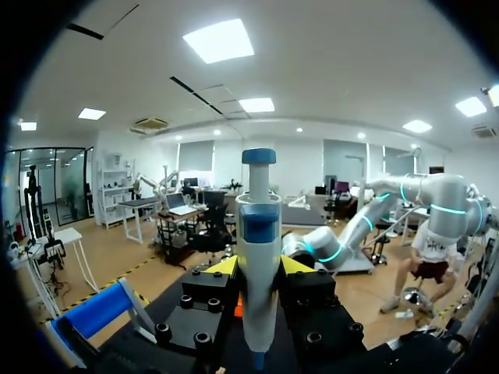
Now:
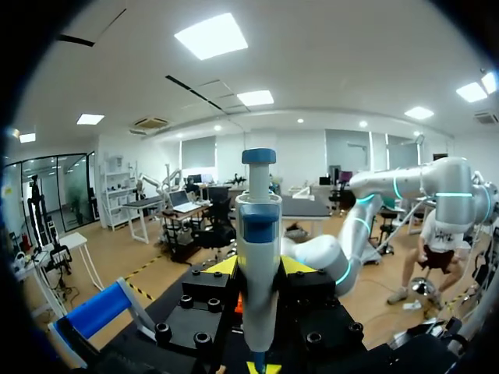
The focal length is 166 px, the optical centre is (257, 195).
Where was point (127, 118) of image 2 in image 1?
[128, 116]
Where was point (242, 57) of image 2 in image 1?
[248, 63]
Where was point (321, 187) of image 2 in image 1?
[317, 196]
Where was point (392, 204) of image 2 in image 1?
[387, 215]
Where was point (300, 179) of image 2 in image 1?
[296, 188]
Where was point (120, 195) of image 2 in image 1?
[116, 193]
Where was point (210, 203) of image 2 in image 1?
[207, 207]
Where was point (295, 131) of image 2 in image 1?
[294, 139]
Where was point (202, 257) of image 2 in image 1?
[196, 261]
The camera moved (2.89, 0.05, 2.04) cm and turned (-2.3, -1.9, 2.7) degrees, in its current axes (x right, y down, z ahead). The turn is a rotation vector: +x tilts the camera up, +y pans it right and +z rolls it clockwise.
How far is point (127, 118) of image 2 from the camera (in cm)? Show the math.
Same point in image 1: (128, 116)
Lens distortion: too large to triangulate
Estimated depth ~ 252.6 cm
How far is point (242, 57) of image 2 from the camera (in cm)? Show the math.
Same point in image 1: (248, 63)
Lens distortion: too large to triangulate
Estimated depth ~ 145.0 cm
